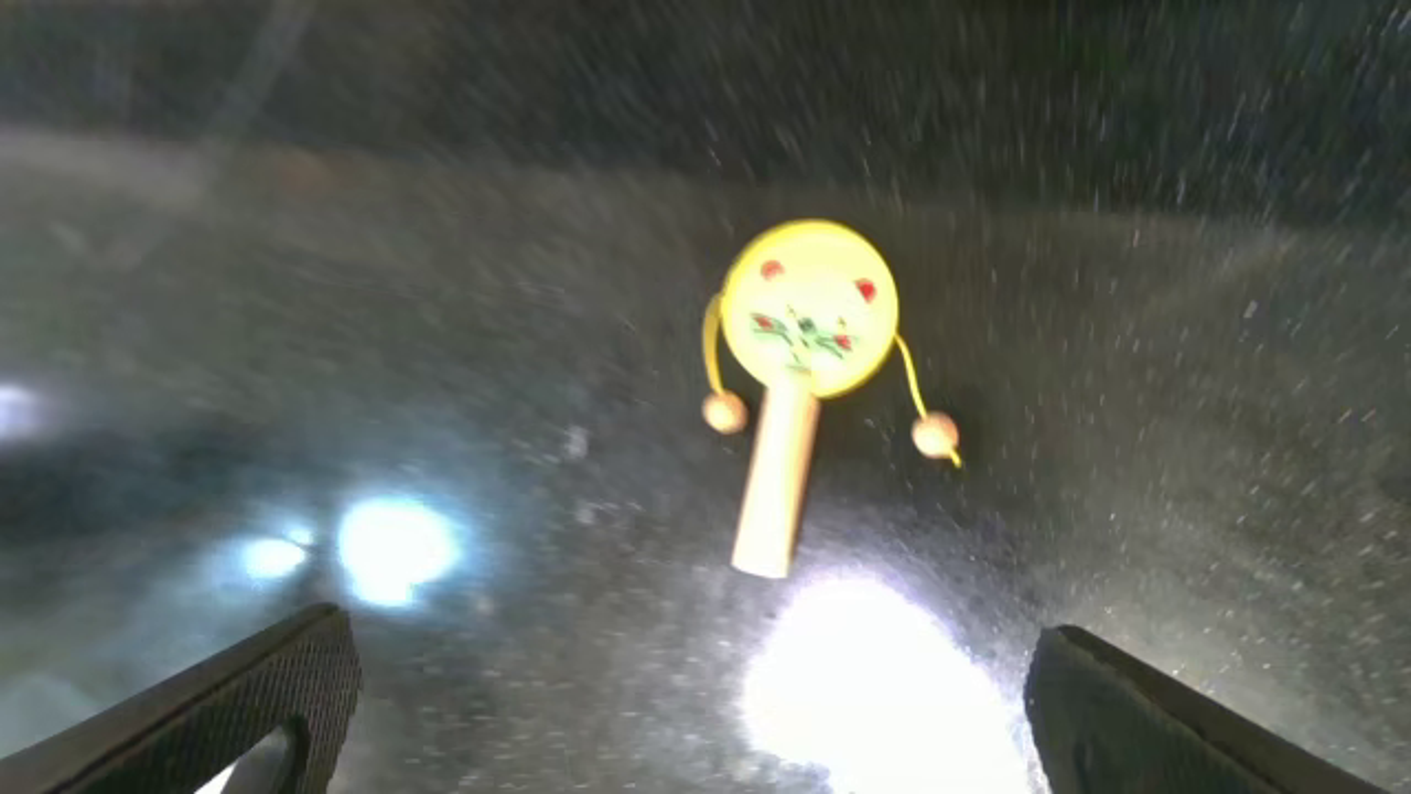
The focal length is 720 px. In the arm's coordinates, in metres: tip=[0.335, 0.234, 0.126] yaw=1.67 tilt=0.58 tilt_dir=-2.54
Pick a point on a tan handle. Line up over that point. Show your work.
Tan handle: at (772, 510)
Where the gripper would land: (824, 517)
Gap right in the image ≈ -0.012 m
Gap up in the image ≈ 0.003 m
Image right, in the arm's axes = (cos(yaw), sin(yaw)) = (cos(1.67), sin(1.67)) = (-0.099, 0.995)
Image up, in the arm's axes = (-sin(yaw), cos(yaw)) = (-0.995, -0.099)
Move = gap right × image right + gap up × image up = -0.012 × (-0.099, 0.995) + 0.003 × (-0.995, -0.099) = (-0.002, -0.012) m
Goal = tip + move = (0.335, 0.234) + (-0.002, -0.012) = (0.333, 0.222) m
Length of the move = √((-0.002)² + (-0.012)²) = 0.012 m
Lined up to begin with (within 0.02 m)? 0.012 < 0.02, so yes
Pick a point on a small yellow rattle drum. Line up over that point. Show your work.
Small yellow rattle drum: at (801, 309)
Where the gripper would land: (824, 517)
Gap right in the image ≈ -0.005 m
Gap up in the image ≈ 0.057 m
Image right, in the arm's axes = (cos(yaw), sin(yaw)) = (cos(1.67), sin(1.67)) = (-0.099, 0.995)
Image up, in the arm's axes = (-sin(yaw), cos(yaw)) = (-0.995, -0.099)
Move = gap right × image right + gap up × image up = -0.005 × (-0.099, 0.995) + 0.057 × (-0.995, -0.099) = (-0.056, -0.011) m
Goal = tip + move = (0.335, 0.234) + (-0.056, -0.011) = (0.279, 0.223) m
Length of the move = √((-0.056)² + (-0.011)²) = 0.057 m
Lined up to begin with (within 0.02 m)? 0.057 ≥ 0.02, so no
